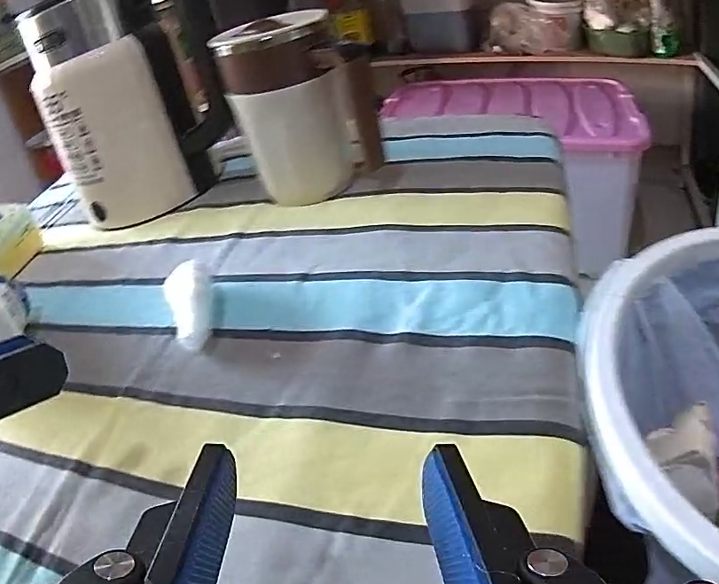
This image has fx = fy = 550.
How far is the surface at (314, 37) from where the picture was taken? 0.343m, roughly.
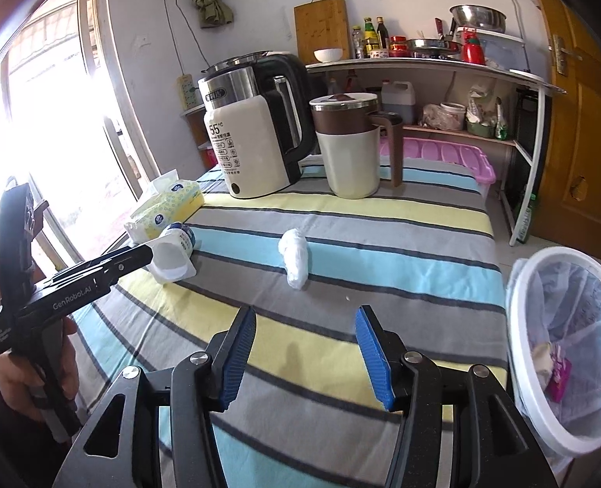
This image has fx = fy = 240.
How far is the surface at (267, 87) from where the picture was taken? 0.305m, roughly.
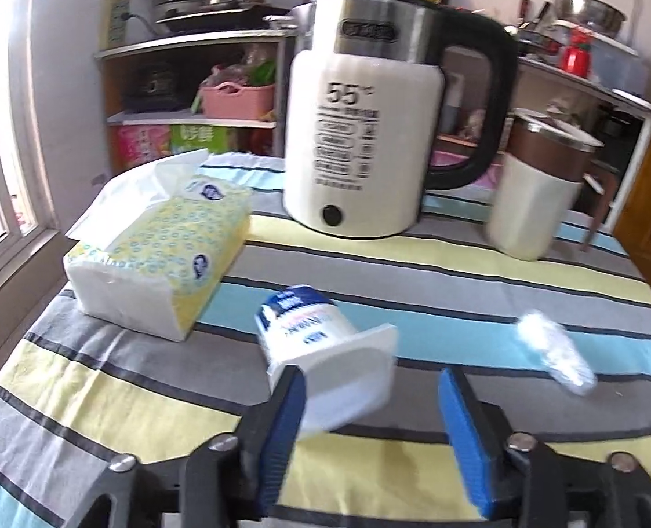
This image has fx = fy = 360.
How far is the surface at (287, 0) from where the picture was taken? 1.072m, roughly.
